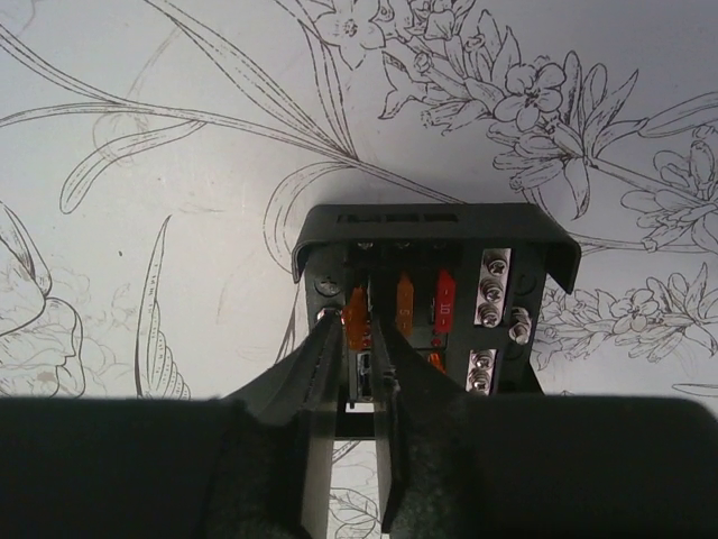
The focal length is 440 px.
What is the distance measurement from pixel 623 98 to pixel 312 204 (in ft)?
0.361

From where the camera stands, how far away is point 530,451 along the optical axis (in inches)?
1.27

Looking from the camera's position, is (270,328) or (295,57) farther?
(270,328)

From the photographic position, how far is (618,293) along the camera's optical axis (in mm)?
177

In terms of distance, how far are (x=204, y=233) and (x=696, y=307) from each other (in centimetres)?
20.0

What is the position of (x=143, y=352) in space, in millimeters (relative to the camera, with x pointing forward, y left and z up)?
(193, 97, -35)

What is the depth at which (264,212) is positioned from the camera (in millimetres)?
162

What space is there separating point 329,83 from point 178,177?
0.206ft

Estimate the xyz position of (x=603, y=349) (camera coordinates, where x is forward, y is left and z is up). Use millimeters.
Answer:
(190, -105, -34)

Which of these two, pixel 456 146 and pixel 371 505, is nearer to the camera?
pixel 456 146

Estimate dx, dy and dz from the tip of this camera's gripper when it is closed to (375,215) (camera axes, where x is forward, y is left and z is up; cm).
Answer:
(0.0, -1.0, 3.7)

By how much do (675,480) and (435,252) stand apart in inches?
4.32

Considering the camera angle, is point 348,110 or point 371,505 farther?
point 371,505

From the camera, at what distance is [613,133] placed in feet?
0.485

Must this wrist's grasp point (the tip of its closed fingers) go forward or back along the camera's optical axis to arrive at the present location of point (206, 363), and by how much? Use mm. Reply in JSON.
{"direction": "forward", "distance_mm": 47}

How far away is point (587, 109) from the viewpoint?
144mm

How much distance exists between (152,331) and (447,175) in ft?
0.452

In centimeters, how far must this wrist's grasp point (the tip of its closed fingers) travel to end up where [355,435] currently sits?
4.4

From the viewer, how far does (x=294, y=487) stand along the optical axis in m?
0.060

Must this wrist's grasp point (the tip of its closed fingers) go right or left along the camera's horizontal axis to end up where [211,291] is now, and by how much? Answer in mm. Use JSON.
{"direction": "left", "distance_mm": 56}

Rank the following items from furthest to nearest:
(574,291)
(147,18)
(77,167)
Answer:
(574,291)
(77,167)
(147,18)

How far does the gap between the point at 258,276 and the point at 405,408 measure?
11.6 cm

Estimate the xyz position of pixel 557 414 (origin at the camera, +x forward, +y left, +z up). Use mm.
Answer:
(34, -15, -11)

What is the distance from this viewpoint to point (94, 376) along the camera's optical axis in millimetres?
200

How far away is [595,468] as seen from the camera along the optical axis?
0.103 feet

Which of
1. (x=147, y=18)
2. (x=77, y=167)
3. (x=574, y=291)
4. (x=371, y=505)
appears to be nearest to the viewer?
(x=147, y=18)

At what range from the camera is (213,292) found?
17.9 cm
